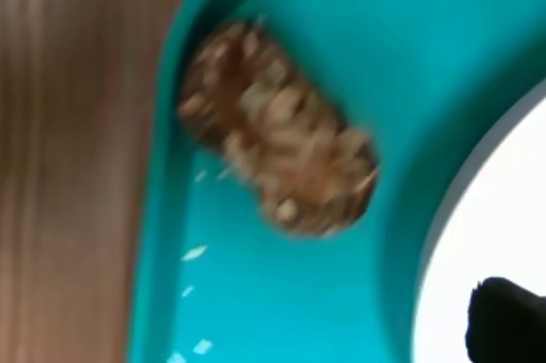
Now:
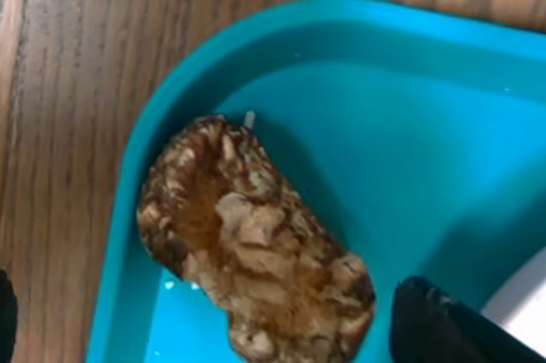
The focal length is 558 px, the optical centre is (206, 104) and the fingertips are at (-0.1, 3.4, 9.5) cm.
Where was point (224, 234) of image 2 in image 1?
[252, 117]
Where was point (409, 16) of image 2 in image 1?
out of view
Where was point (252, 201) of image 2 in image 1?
[273, 88]
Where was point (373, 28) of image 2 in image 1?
out of view
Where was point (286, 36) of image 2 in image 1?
out of view
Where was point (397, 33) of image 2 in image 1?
out of view
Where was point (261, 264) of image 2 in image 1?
[284, 140]
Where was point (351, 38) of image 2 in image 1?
out of view
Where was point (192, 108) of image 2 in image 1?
[213, 15]
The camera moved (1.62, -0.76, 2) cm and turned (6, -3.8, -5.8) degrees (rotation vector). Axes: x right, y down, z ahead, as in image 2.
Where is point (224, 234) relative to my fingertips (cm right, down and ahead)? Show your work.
In image 1: (252, 117)
Lens distortion: small
With the camera's turn undone = (252, 117) rotated by (-6, 3.8, 5.8) degrees = (285, 183)
Parallax in x = 285 - 224 = 61 px
Pixels from centre = 285 - 206 = 79 px
Depth = (focal length * move right - pixels from centre * move ahead) / parallax = (558 * 1.62 - 79 * 2) / 61 = (903.96 - 158) / 61 = 745.96 / 61 = 12.2 cm
Right of the camera = (x - centre x) * depth / focal length = (224 - 206) * 12.2 / 558 = 0.4 cm
Down from the camera = (y - centre y) * depth / focal length = (234 - 104) * 12.2 / 558 = 2.8 cm
Offset = (right, down, depth) - fingertips = (0.4, 2.8, 12.2) - (-0.1, 3.4, 9.5) = (0.5, -0.6, 2.7) cm
If I closed now, would that point be between the fingertips? no
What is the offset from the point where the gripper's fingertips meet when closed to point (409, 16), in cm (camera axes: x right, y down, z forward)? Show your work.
In image 1: out of view, so can't triangulate
Depth by eye ≈ 11.9 cm
Right of the camera = (x - centre x) * depth / focal length = (409 - 206) * 11.9 / 558 = 4.3 cm
Down from the camera = (y - centre y) * depth / focal length = (16 - 104) * 11.9 / 558 = -1.9 cm
Offset = (right, down, depth) - fingertips = (4.3, -1.9, 11.9) - (-0.1, 3.4, 9.5) = (4.4, -5.3, 2.4) cm
If I closed now, would that point be between the fingertips? no
